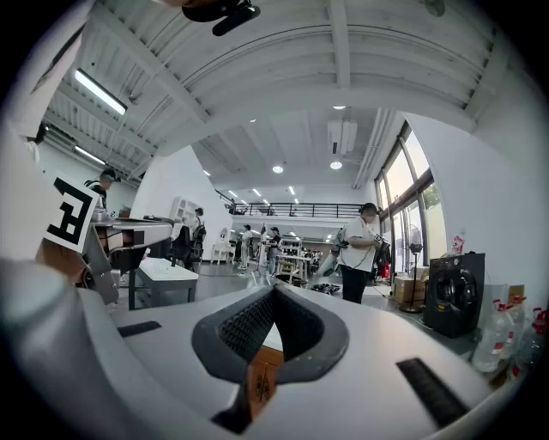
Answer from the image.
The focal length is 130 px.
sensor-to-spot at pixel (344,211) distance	6.1m
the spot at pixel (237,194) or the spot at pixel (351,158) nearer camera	the spot at pixel (351,158)
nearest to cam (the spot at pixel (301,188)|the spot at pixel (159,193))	the spot at pixel (159,193)
